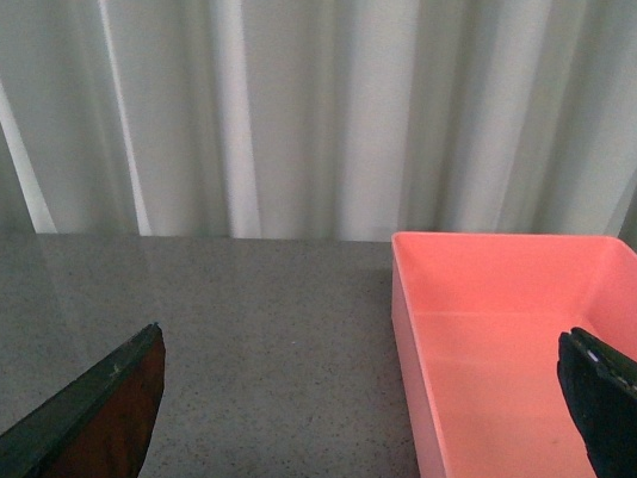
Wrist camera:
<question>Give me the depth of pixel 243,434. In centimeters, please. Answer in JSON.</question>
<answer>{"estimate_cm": 42}</answer>
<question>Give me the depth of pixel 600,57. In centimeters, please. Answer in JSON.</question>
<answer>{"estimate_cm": 59}</answer>
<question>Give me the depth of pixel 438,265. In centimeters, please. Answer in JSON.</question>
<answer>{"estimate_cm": 54}</answer>
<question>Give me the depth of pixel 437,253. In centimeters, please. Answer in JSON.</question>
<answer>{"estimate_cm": 53}</answer>
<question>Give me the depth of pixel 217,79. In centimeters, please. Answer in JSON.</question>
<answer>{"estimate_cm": 61}</answer>
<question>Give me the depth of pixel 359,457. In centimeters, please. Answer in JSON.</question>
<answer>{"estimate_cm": 40}</answer>
